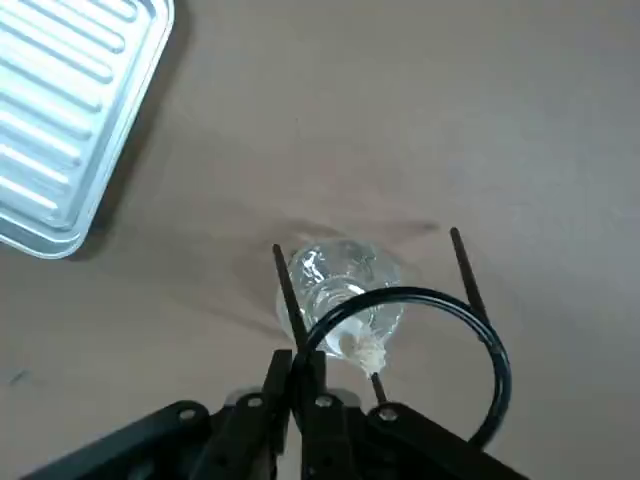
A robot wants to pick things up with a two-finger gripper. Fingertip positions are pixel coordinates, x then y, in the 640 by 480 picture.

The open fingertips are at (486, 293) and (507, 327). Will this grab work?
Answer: No

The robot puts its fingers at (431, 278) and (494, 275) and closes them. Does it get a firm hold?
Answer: Yes

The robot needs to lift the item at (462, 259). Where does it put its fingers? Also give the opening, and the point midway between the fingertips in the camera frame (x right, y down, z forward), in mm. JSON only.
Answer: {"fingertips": [[438, 271], [488, 266]], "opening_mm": 34, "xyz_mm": [98, 16, 269]}

